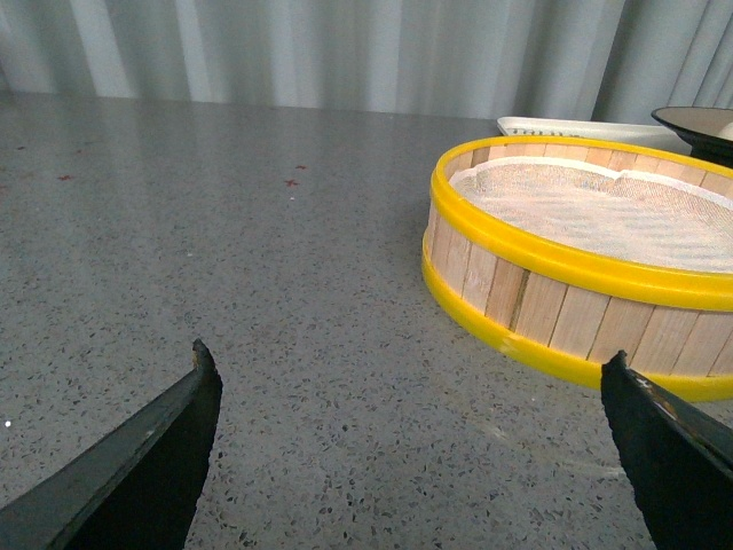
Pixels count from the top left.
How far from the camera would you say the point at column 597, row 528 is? 0.158 metres
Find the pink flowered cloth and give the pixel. no pink flowered cloth in this image
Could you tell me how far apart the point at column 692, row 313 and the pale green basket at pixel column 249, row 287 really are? not in view
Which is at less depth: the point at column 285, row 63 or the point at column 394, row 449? the point at column 394, row 449
